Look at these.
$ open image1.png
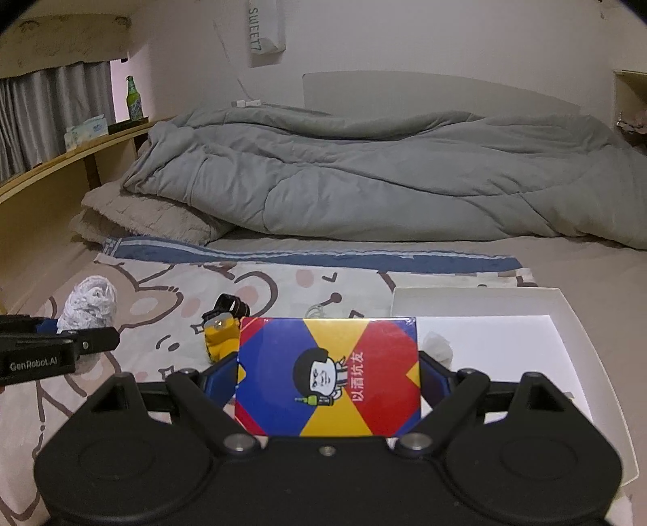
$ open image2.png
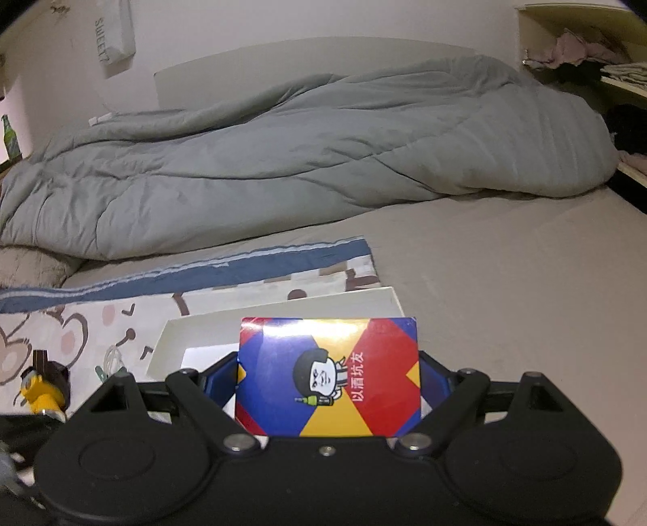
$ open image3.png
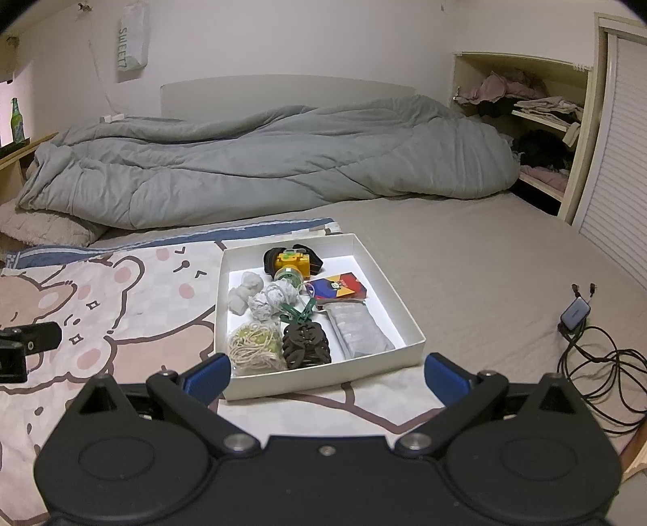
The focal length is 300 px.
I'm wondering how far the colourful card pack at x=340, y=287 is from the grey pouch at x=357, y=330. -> 10.7 centimeters or so.
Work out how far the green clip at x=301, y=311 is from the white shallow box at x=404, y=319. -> That's roughly 16.5 centimeters.
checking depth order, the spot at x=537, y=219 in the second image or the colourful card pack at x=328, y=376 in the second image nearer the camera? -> It's the colourful card pack at x=328, y=376 in the second image.
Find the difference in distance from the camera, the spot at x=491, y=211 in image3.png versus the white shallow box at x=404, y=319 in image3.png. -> 47.8 centimeters, approximately.
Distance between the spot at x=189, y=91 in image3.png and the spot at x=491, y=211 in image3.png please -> Looks like 125.5 centimeters.
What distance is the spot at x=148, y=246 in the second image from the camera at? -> The camera is 51.9 centimeters from the spot at x=148, y=246 in the second image.
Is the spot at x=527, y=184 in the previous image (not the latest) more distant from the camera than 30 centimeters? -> yes
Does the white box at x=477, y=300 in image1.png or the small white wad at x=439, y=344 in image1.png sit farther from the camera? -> The white box is more distant.
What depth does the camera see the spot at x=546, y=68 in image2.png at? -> Roughly 67.3 centimeters.
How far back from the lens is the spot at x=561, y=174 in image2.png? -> It's about 53.2 centimeters away.
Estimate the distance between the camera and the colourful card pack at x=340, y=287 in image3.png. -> Around 50.9 centimeters.
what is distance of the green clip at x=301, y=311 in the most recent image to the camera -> It's about 48.6 centimeters away.
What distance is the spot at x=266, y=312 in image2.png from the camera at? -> Depth: 32.3 centimeters.
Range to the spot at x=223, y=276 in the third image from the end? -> Roughly 53.0 centimeters from the viewpoint.
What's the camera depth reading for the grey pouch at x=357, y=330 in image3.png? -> Somewhere near 42.4 centimeters.
